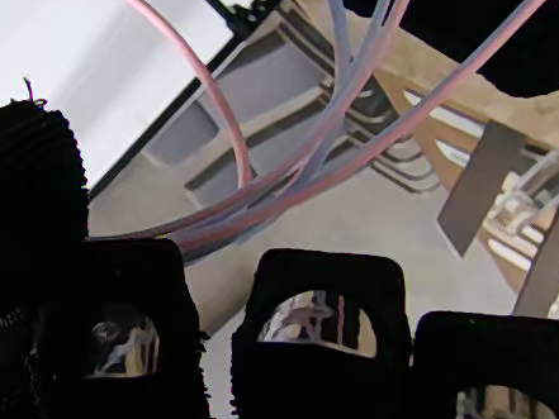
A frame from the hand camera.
> From the viewpoint of this shot, is the spot at pixel (x=287, y=91) under 74 inches away? True or false?
true
> What's the range from the camera to the spot at pixel (x=67, y=47)?
62.5 inches, roughly.
> Can you tell if the spot at pixel (x=384, y=367) is closer to the camera than the spot at pixel (x=454, y=137)? True or false?
true
> Along the viewing direction, how far away is the spot at pixel (x=454, y=113)?
Somewhere near 32.2 inches.
> Camera-to-spot at pixel (x=475, y=294) range?
Looks like 26.2 inches.
> How far away from the viewer does the spot at pixel (x=133, y=184) sit?
It's 38.8 inches away.
> How far do you reckon the spot at pixel (x=454, y=137) is from the spot at pixel (x=67, y=47)?
Around 43.0 inches.
